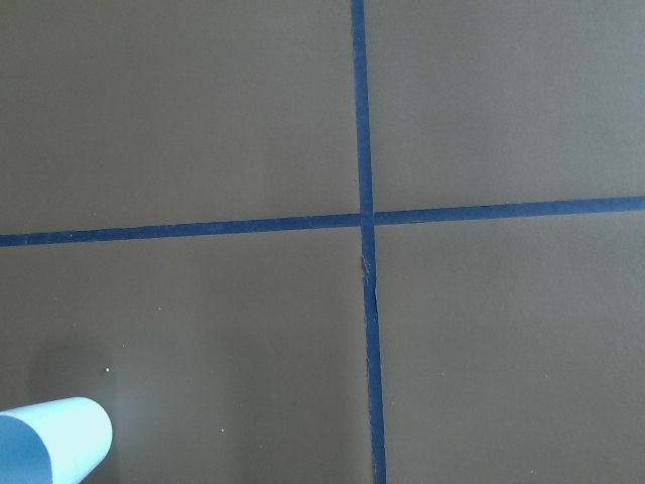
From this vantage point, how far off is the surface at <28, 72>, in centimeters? 40.1 centimeters
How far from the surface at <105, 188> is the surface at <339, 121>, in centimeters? 20.1 centimeters
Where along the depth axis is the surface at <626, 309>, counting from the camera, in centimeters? 33.2 centimeters
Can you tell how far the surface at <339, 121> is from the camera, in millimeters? 365 millimeters
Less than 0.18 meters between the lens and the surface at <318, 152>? no
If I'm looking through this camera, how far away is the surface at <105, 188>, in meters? 0.387 meters
